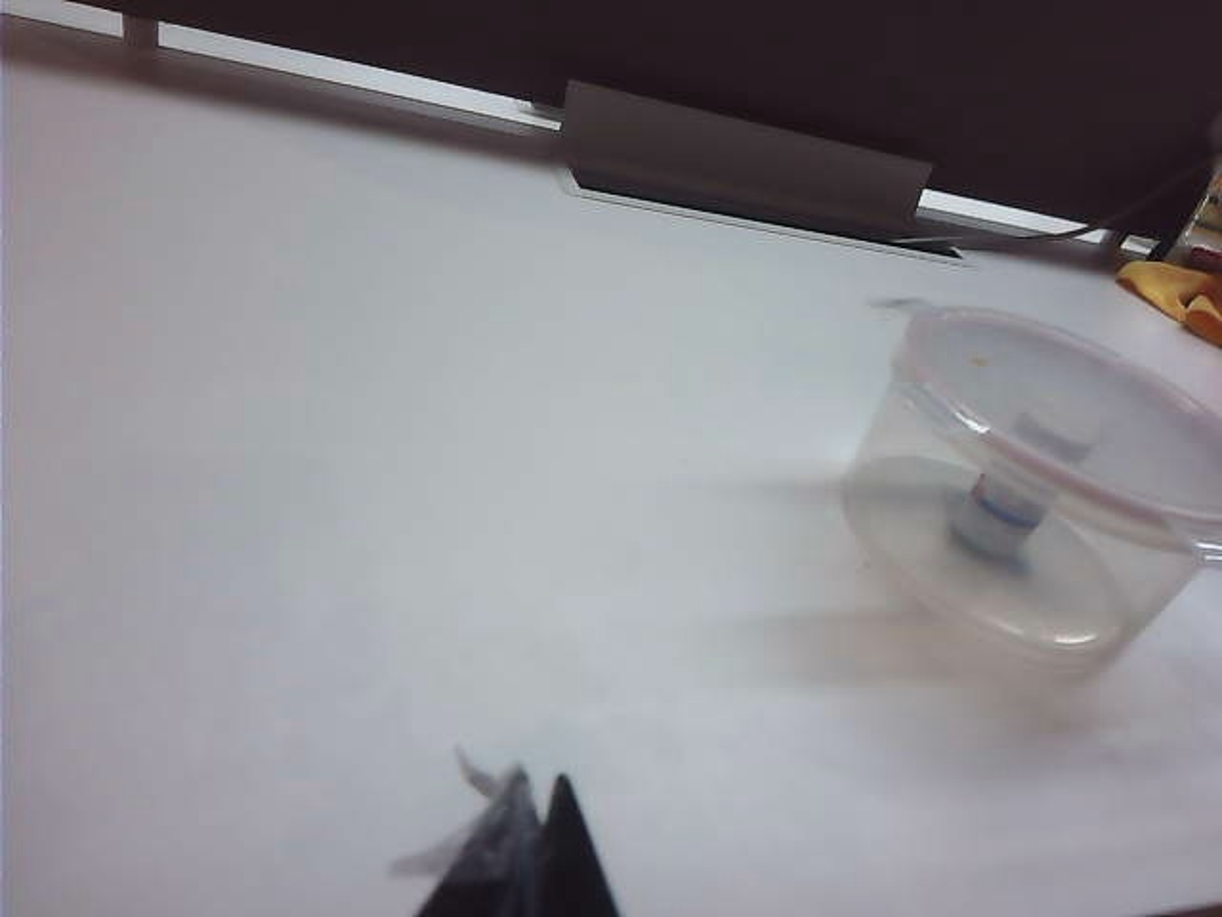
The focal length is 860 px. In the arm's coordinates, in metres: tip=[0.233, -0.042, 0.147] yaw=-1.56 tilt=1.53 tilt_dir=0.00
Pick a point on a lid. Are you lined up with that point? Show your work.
Lid: pixel (1028, 396)
Spot straight below the gripper: below the image
Offset right in the image ≈ 0.215 m
Offset up in the image ≈ 0.302 m
Image right, in the arm's axes = (cos(yaw), sin(yaw)) = (cos(-1.56), sin(-1.56)) = (0.011, -1.000)
Image up, in the arm's axes = (-sin(yaw), cos(yaw)) = (1.000, 0.011)
Move = offset right × image right + offset up × image up = 0.215 × (0.011, -1.000) + 0.302 × (1.000, 0.011) = (0.304, -0.212) m
New position = tip + move = (0.233, -0.042) + (0.304, -0.212) = (0.537, -0.254) m
Length of the move = √(0.304² + (-0.212)²) = 0.371 m
Lined up (within 0.02 m)? 0.371 ≥ 0.02, so no
